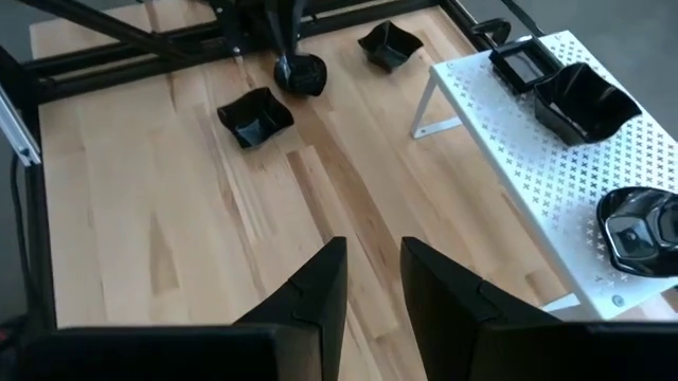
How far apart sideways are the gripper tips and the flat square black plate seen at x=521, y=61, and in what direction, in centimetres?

19.4 right

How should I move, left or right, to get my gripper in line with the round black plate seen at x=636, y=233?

right

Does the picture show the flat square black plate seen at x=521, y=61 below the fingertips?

No

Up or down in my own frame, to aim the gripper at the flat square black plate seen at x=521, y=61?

up

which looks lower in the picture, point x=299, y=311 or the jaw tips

Point x=299, y=311

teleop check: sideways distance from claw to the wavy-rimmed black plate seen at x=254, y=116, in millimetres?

146 left

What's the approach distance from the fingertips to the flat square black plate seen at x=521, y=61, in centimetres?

33.3

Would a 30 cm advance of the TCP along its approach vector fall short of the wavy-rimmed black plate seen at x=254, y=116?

Yes

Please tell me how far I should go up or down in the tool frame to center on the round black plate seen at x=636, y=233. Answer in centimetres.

8.8 down

